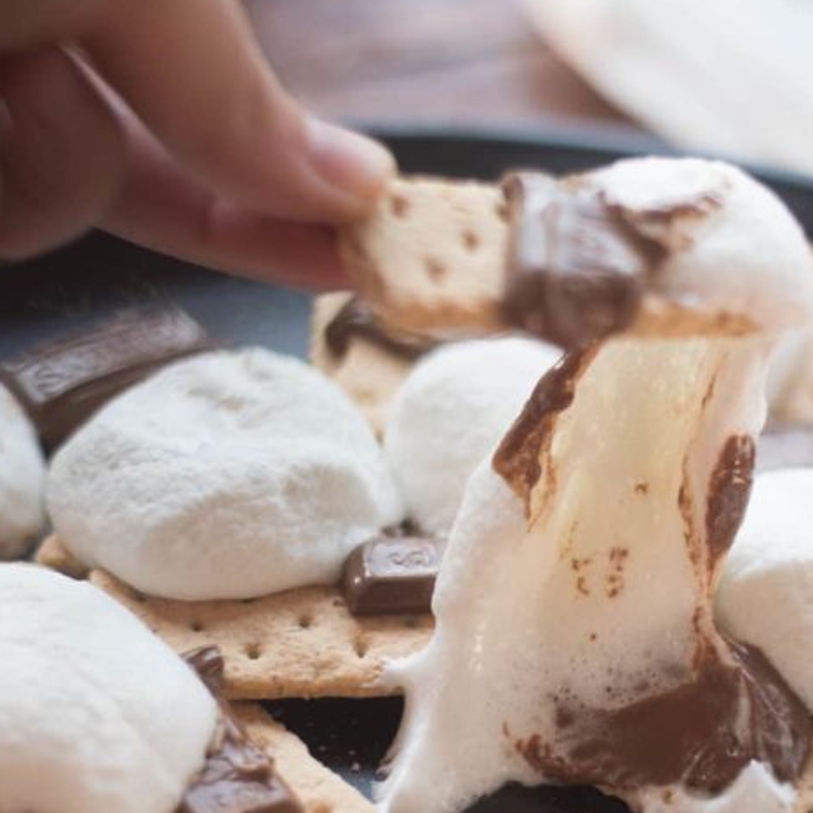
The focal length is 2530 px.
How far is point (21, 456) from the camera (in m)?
0.411
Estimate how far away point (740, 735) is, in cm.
38.0
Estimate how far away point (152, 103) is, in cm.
34.7
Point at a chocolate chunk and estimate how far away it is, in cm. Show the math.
Position in the image: (98, 366)
Opposite edges: (20, 401), (195, 321)
Apparent size = √((195 − 20)² + (401 − 321)²) = 192 px
Real size ≈ 3.3 cm
Distance from the camera = focal length × real size ÷ apparent size = 2530 × 3.3 ÷ 192 = 43.5 cm
